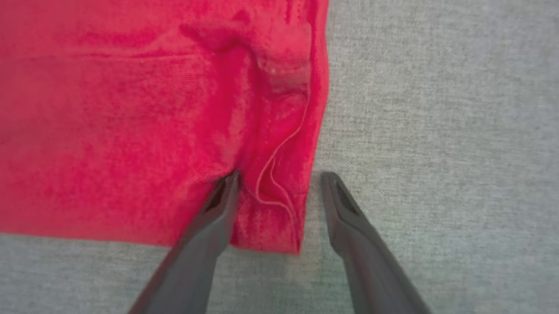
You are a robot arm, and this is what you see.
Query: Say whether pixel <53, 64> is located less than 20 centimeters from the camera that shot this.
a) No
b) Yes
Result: b) Yes
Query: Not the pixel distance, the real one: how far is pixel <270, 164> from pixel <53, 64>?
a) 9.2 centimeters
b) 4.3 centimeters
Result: a) 9.2 centimeters
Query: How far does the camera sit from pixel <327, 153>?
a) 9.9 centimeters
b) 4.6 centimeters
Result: a) 9.9 centimeters
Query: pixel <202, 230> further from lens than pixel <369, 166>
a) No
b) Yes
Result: a) No
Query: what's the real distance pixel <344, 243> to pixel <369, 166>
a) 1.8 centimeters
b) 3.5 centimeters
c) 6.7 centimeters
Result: b) 3.5 centimeters
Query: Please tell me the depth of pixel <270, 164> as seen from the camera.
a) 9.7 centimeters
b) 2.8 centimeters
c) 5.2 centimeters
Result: a) 9.7 centimeters
